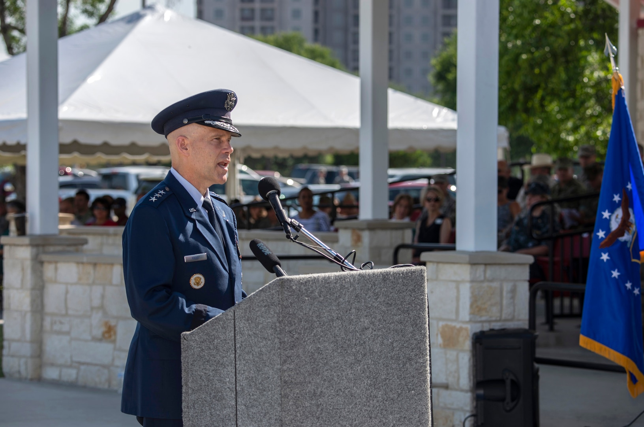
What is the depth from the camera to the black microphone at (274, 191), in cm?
559.4
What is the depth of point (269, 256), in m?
4.965
